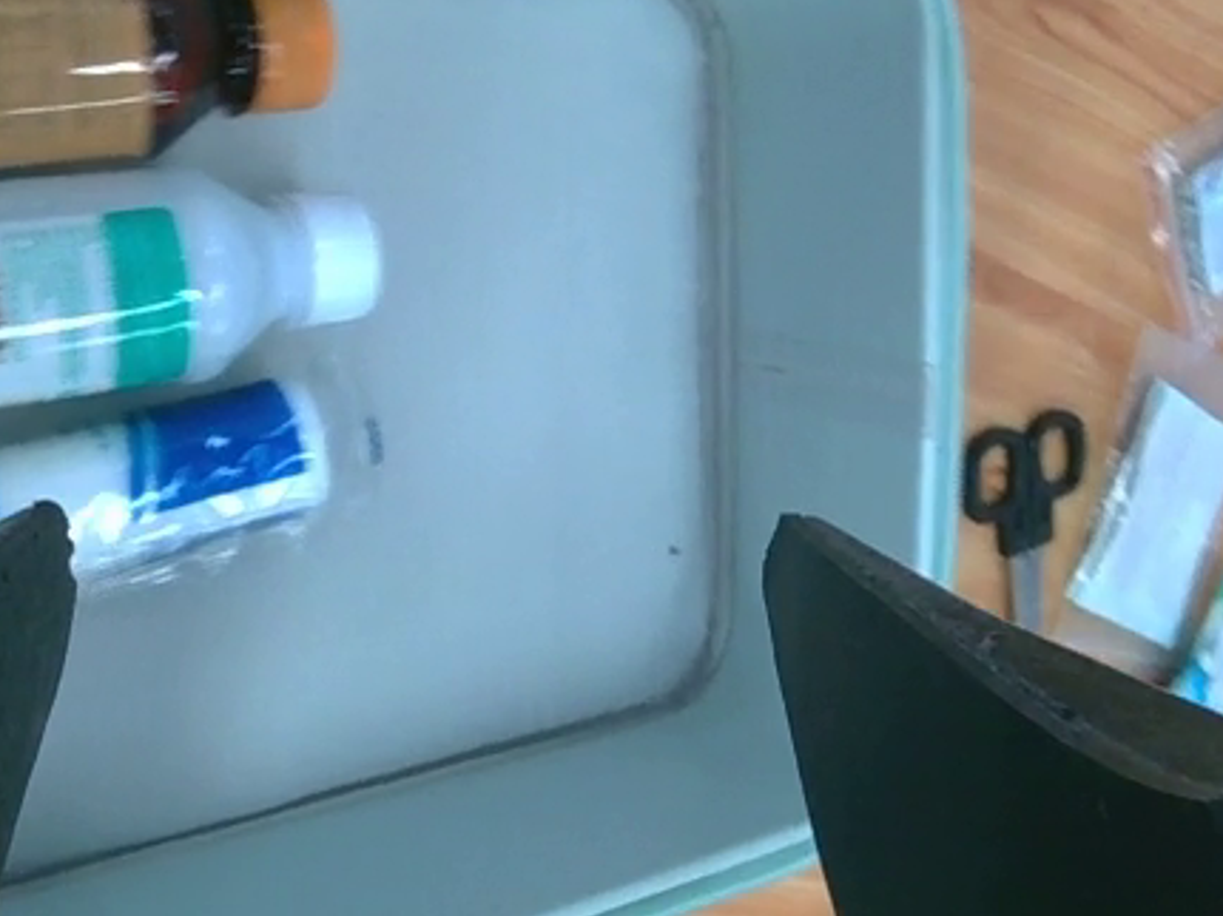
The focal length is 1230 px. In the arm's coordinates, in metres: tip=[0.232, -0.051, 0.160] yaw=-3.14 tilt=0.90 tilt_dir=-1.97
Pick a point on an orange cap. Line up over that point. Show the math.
Orange cap: pixel (294, 9)
Where the gripper would land: (165, 431)
Gap right in the picture ≈ 0.023 m
Gap up in the picture ≈ 0.086 m
Picture right, in the arm's axes = (cos(yaw), sin(yaw)) = (cos(-3.14), sin(-3.14)) = (-1.000, -0.002)
Picture up, in the arm's axes = (-sin(yaw), cos(yaw)) = (0.002, -1.000)
Move = gap right * picture right + gap up * picture up = 0.023 * (-1.000, -0.002) + 0.086 * (0.002, -1.000) = (-0.023, -0.086) m
New position = tip + move = (0.232, -0.051) + (-0.023, -0.086) = (0.209, -0.137) m
Length of the move = sqrt((-0.023)^2 + (-0.086)^2) = 0.089 m
Lined up before moving (within 0.02 m)? 0.089 >= 0.02, so no
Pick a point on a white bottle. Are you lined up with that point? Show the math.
White bottle: pixel (92, 283)
Where the gripper would land: (165, 431)
Gap right in the picture ≈ -0.018 m
Gap up in the picture ≈ 0.030 m
Picture right, in the arm's axes = (cos(yaw), sin(yaw)) = (cos(-3.14), sin(-3.14)) = (-1.000, -0.002)
Picture up, in the arm's axes = (-sin(yaw), cos(yaw)) = (0.002, -1.000)
Move = gap right * picture right + gap up * picture up = -0.018 * (-1.000, -0.002) + 0.030 * (0.002, -1.000) = (0.018, -0.030) m
New position = tip + move = (0.232, -0.051) + (0.018, -0.030) = (0.250, -0.081) m
Length of the move = sqrt(0.018^2 + (-0.030)^2) = 0.035 m
Lined up (within 0.02 m)? 0.035 >= 0.02, so no
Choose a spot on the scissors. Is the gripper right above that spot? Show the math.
Scissors: pixel (1013, 487)
Where the gripper would land: (165, 431)
Gap right in the picture ≈ 0.305 m
Gap up in the picture ≈ -0.035 m
Picture right, in the arm's axes = (cos(yaw), sin(yaw)) = (cos(-3.14), sin(-3.14)) = (-1.000, -0.002)
Picture up, in the arm's axes = (-sin(yaw), cos(yaw)) = (0.002, -1.000)
Move = gap right * picture right + gap up * picture up = 0.305 * (-1.000, -0.002) + (-0.035) * (0.002, -1.000) = (-0.305, 0.034) m
New position = tip + move = (0.232, -0.051) + (-0.305, 0.034) = (-0.073, -0.017) m
Length of the move = sqrt((-0.305)^2 + 0.034^2) = 0.307 m
Lined up (within 0.02 m)? 0.307 >= 0.02, so no
